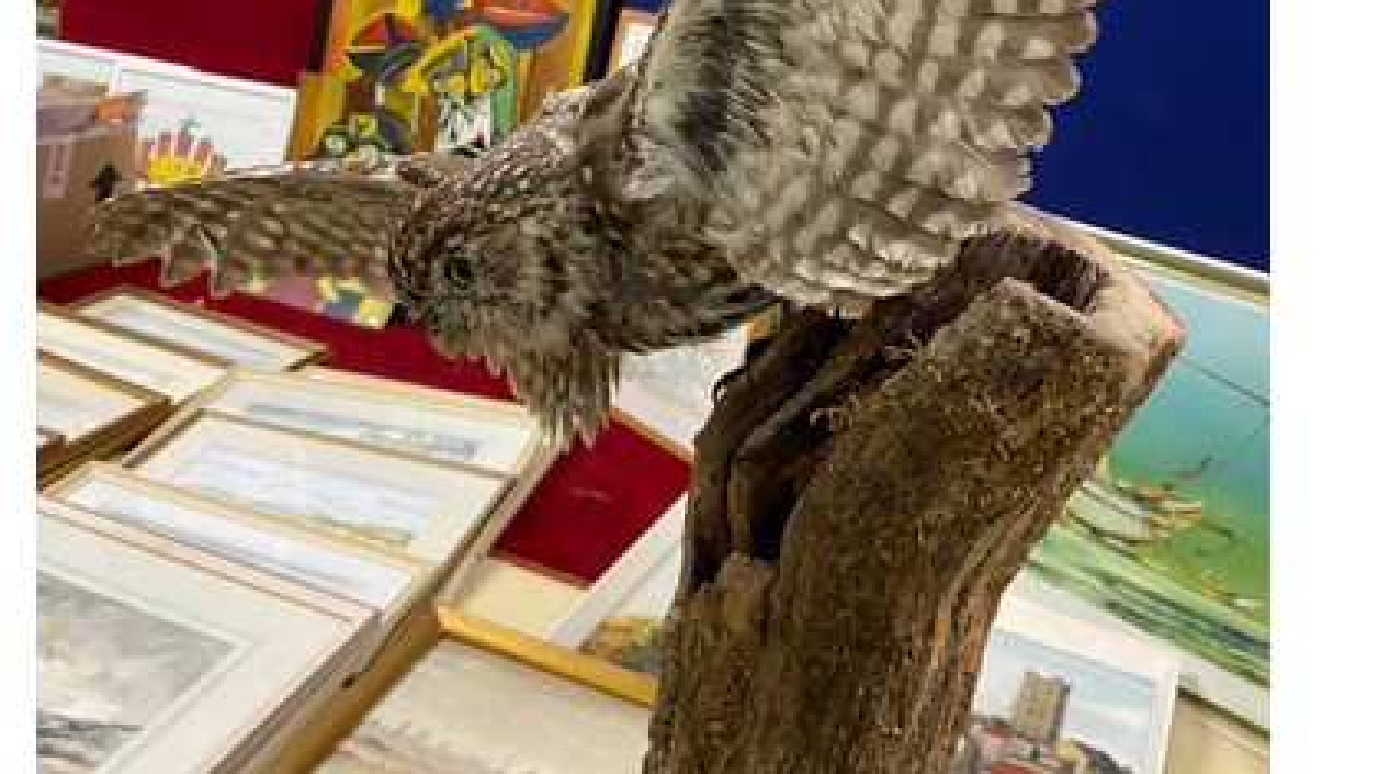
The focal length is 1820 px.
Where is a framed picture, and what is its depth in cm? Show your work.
Pixel: (1183, 492)
Edge pixels: (1183, 690), (1202, 261)
Apparent size = sqrt((1202 - 1183)**2 + (690 - 261)**2) = 429 px
Real size ~ 49.3 cm
Distance = focal length * real size / apparent size = 1820 * 49.3 / 429 = 209.2 cm
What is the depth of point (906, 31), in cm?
126.2
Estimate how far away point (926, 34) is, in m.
1.262
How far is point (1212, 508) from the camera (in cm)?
208.5
